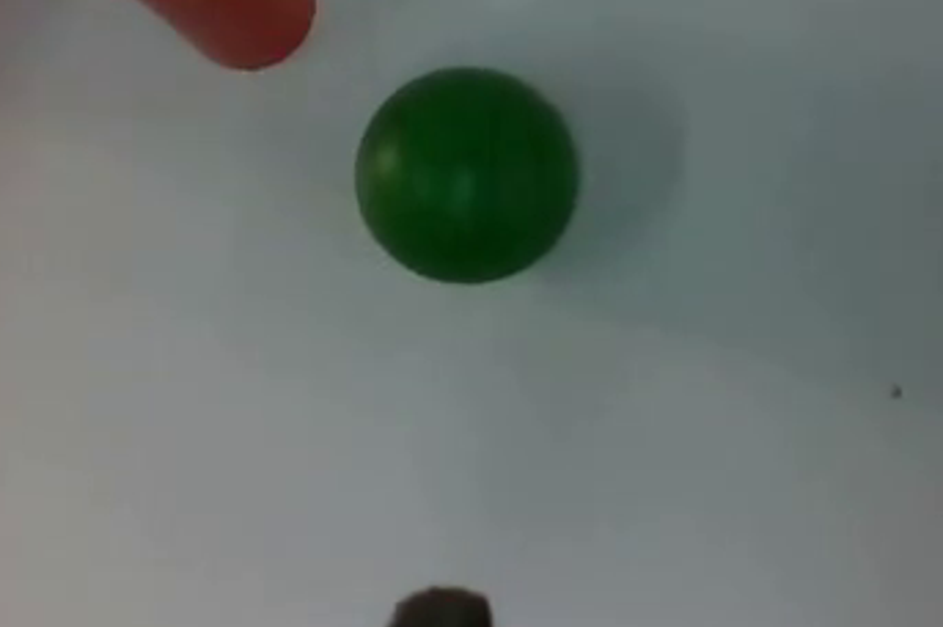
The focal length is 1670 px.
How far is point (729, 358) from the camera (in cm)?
34.3
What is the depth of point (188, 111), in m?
0.37
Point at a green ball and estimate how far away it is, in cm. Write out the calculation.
Location: (466, 152)
Edges: (356, 176), (578, 176)
Span in pixels = 578 - 356 = 222 px
Real span: about 4.4 cm
Depth = focal length * real span / span in pixels = 1670 * 4.4 / 222 = 33.1 cm
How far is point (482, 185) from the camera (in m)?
0.32
